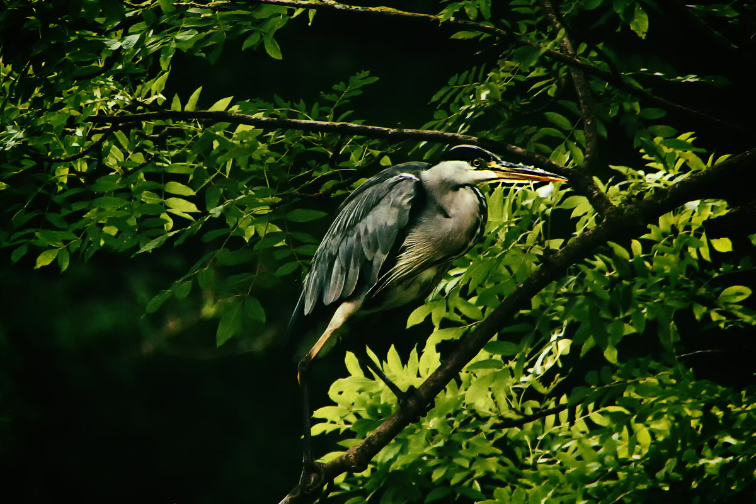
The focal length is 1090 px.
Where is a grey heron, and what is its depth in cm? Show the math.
Position in the image: (400, 240)
Edge pixels: (298, 381), (489, 152)
Apparent size = √((489 − 298)² + (381 − 152)²) = 298 px
Physical size ≈ 47.0 cm
Distance = focal length × physical size ÷ apparent size = 1090 × 47.0 ÷ 298 = 171.9 cm
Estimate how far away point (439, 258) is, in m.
1.679
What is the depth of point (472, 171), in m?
1.666
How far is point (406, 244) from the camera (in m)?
1.697
